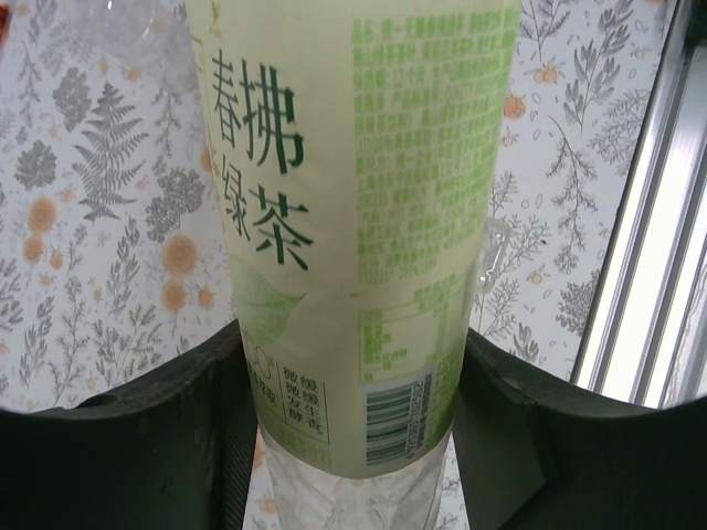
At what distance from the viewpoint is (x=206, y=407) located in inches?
3.56

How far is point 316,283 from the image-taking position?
0.07 metres

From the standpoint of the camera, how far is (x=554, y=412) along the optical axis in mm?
64

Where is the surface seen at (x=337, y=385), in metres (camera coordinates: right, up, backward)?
(-0.002, -0.024, -0.085)

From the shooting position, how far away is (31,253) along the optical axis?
1.631 ft

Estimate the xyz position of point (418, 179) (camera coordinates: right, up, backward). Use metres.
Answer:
(0.011, 0.014, -0.068)

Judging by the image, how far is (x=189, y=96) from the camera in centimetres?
45.2

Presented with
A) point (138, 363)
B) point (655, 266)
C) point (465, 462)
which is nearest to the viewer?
point (465, 462)

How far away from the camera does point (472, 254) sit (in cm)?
8.5

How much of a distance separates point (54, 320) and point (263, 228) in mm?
522

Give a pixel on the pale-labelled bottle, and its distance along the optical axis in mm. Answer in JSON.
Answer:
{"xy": [354, 221], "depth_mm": 69}

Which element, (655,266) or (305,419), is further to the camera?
(655,266)

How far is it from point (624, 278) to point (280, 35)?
0.36m

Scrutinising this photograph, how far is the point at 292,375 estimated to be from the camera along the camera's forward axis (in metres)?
0.09

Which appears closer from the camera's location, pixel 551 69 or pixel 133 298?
pixel 551 69

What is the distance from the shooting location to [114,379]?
1.499 feet

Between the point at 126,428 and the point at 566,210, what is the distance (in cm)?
36.4
